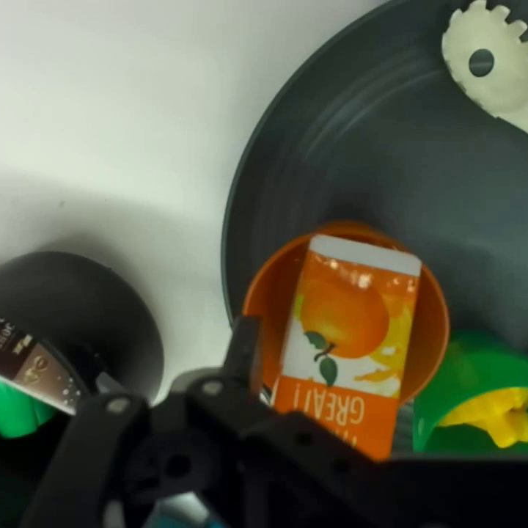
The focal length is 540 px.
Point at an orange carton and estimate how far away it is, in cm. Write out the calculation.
Pixel: (345, 343)
Edge pixels: (286, 333), (404, 358)
Size in the image = √((404 - 286)² + (358 - 333)²) = 121 px
Real size ≈ 4.1 cm
Distance from the camera = focal length · real size / size in the image = 540 · 4.1 / 121 = 18.3 cm
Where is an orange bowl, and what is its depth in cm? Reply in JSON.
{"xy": [270, 292], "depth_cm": 21.2}
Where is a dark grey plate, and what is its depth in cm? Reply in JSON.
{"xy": [378, 151], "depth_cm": 26.3}
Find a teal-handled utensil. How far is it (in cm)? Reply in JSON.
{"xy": [499, 83], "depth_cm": 24.4}
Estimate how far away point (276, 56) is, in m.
0.259
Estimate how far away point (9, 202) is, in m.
0.286
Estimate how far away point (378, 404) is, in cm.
17.7
